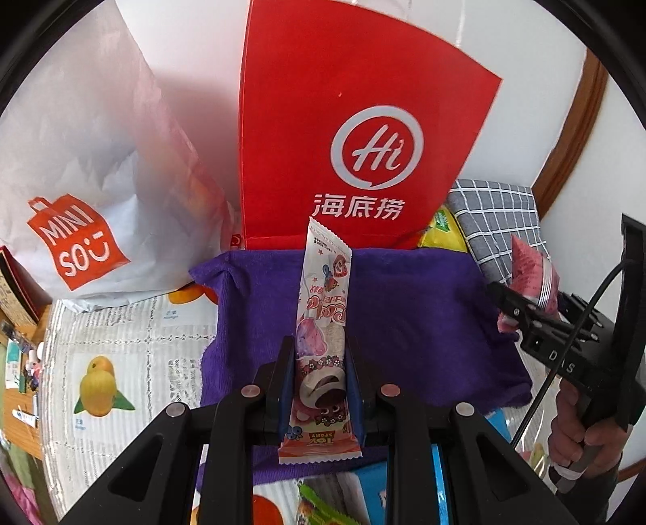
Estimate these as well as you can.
A string stretched from the point at (313, 450) to the point at (269, 138) would measure 0.194m.
Between the point at (363, 173) and the point at (428, 270), the distance is 0.170m.
The direct distance between the point at (346, 297) and the point at (518, 356) works out to 0.267m.
The scene depth at the point at (313, 450) is 0.093m.
The point at (269, 138) appears at a camera distance of 0.156m.
